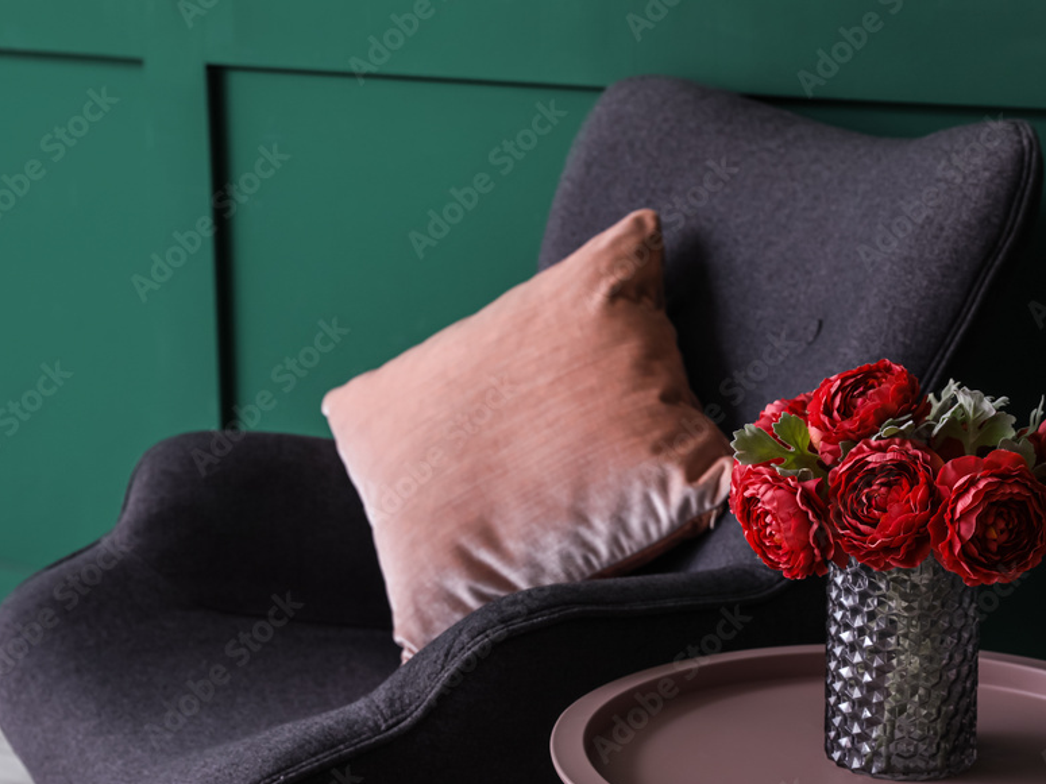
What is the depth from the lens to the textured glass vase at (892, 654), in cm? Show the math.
Edge pixels: (930, 555), (929, 779)
Actual size across the line of sight ≈ 14.0 cm
Apparent size = √((930 - 929)² + (779 - 555)²) = 224 px
Focal length ≈ 3170 px
Distance from the camera = focal length · actual size / apparent size = 3170 · 14.0 / 224 = 198.1 cm
